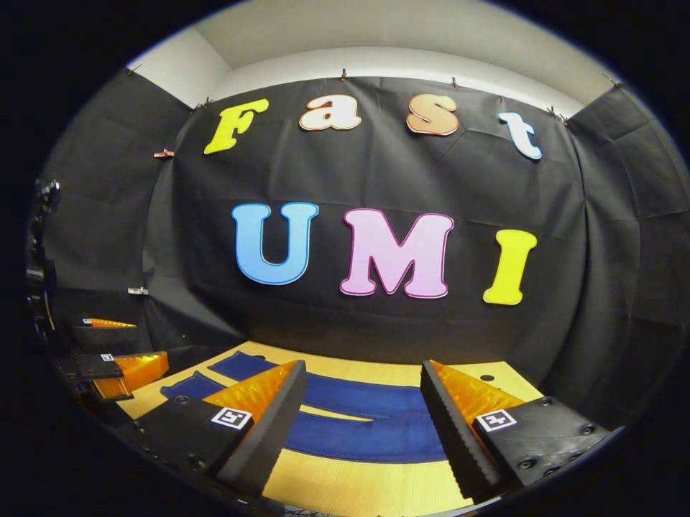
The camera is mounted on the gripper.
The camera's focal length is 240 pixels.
1. For point (476,230) and point (304,422), which is farther from the camera?
I'd go with point (476,230).
2. I want to know how far point (482,375) is from point (304,422).
About 24.8 inches apart.
3. Depth check: which is nearer the camera, point (265,368) or point (264,306)?
It's point (265,368).
